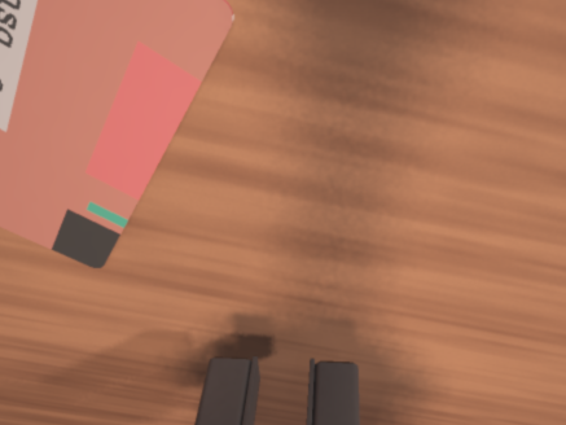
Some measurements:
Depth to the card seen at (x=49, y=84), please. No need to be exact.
Somewhere near 4 inches.
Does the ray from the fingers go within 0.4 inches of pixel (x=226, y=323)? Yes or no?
No
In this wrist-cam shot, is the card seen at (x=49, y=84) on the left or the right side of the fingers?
Left, I think.
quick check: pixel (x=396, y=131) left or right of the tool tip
I'm going with right.
